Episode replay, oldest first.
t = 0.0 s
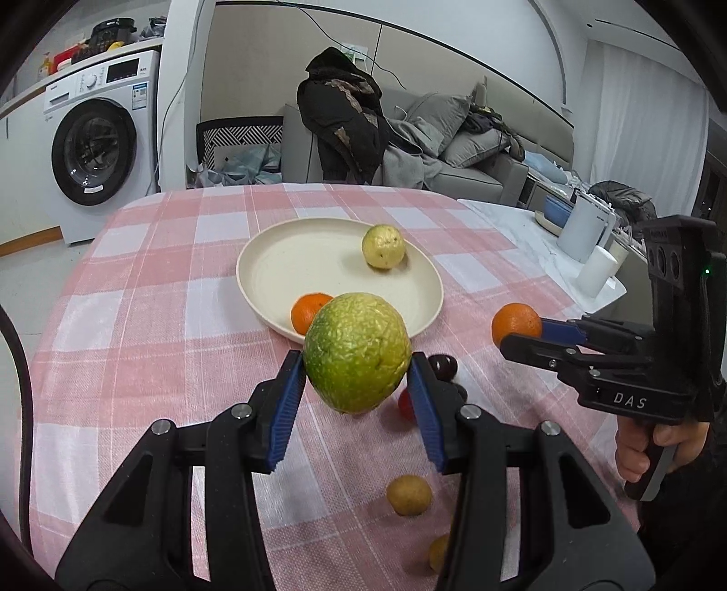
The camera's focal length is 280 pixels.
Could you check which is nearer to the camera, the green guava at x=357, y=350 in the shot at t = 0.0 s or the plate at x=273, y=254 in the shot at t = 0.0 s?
the green guava
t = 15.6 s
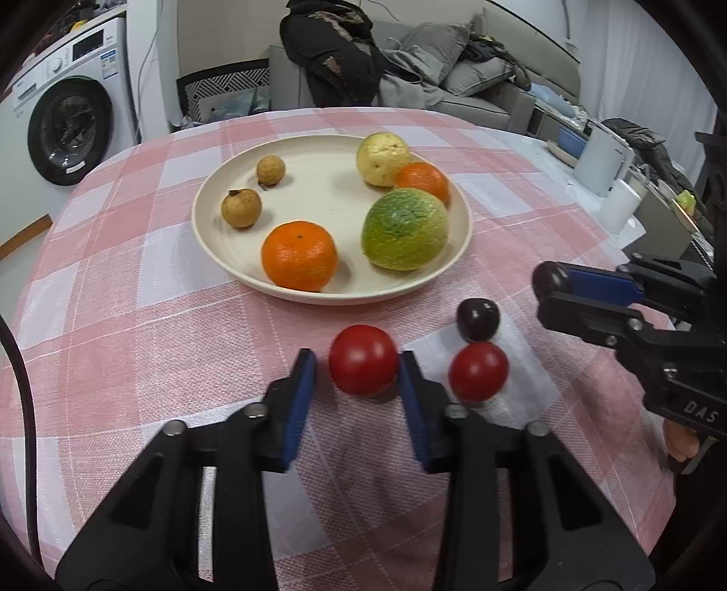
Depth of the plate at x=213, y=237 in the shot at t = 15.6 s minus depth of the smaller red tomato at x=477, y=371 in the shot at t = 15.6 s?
about 5.3 cm
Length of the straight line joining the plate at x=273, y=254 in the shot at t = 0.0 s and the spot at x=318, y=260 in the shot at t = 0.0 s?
about 4.9 cm
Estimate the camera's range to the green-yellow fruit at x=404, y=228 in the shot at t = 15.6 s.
about 13.9 cm
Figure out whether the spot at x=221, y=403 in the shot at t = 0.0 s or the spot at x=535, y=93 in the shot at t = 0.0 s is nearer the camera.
the spot at x=221, y=403 in the shot at t = 0.0 s
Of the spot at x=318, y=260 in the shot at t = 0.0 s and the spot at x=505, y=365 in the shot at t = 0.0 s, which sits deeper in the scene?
the spot at x=318, y=260 in the shot at t = 0.0 s
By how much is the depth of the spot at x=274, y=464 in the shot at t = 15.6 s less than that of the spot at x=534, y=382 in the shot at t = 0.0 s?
15.1 cm
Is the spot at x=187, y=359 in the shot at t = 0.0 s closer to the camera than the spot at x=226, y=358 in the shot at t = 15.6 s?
nope
